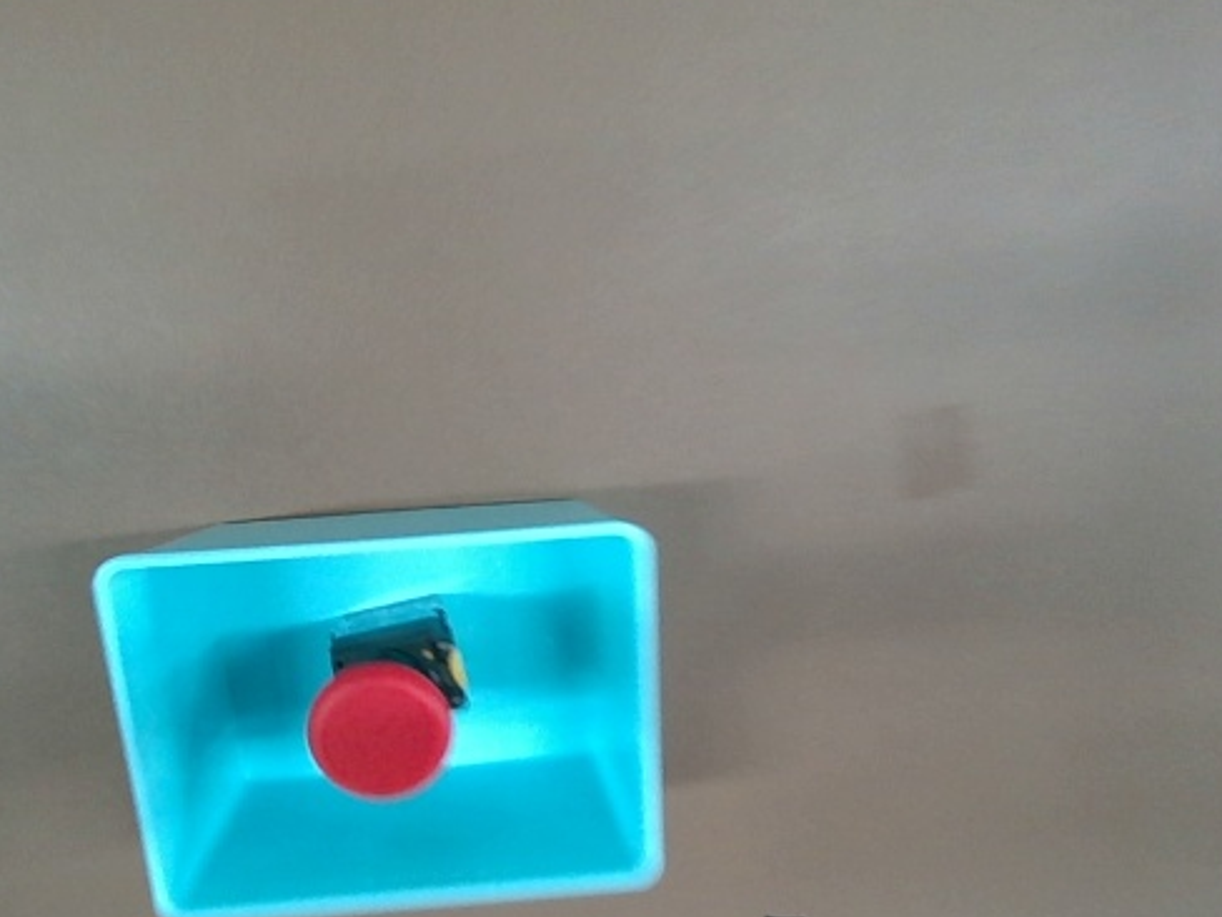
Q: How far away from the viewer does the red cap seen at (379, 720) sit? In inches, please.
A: About 10.0 in.
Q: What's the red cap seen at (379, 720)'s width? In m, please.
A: About 0.037 m.
